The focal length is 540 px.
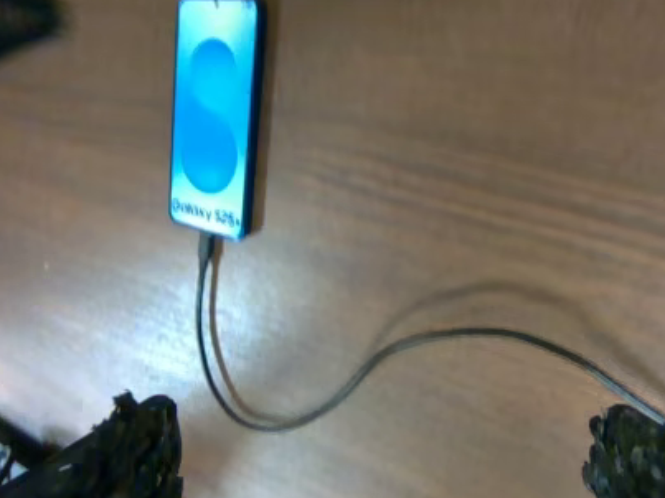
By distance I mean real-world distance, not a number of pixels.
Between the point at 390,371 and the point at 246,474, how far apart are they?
16.1cm

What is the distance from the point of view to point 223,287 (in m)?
0.403

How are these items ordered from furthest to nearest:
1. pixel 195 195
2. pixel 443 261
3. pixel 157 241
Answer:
1. pixel 157 241
2. pixel 195 195
3. pixel 443 261

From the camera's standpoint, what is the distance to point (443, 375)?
1.028 feet

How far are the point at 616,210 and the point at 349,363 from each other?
0.617 feet

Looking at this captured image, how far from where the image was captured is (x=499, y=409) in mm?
297

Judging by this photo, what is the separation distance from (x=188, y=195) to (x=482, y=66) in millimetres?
228

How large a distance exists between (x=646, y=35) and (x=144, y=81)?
1.129 feet

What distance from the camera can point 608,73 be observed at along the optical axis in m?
0.240

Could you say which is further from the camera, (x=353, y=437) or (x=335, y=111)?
(x=353, y=437)

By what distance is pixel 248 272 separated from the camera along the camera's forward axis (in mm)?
387

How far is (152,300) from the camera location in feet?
1.474

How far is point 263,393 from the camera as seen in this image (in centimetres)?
39.6

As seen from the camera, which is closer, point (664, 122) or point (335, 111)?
point (664, 122)

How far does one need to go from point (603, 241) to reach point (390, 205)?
12.0cm

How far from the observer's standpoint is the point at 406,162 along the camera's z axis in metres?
0.306

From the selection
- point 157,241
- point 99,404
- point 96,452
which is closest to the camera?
point 96,452

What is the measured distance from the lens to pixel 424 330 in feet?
1.036

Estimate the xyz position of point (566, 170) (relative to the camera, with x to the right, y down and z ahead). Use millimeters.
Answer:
(118, -39, 257)

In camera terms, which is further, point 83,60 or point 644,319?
point 83,60

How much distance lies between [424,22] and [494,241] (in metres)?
0.127

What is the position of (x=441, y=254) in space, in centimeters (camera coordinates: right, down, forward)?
(6.3, 0.3, 30.2)

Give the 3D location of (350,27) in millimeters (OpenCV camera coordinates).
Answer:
(11, -131, 313)
